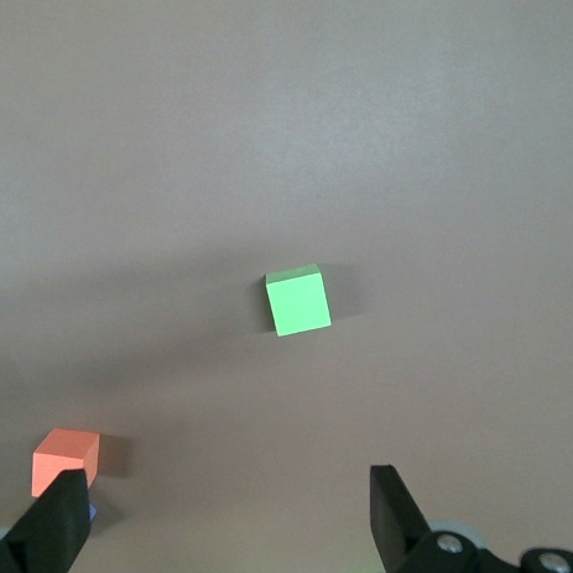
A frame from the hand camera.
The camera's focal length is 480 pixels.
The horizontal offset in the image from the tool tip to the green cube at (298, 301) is 5.3 cm to the right.
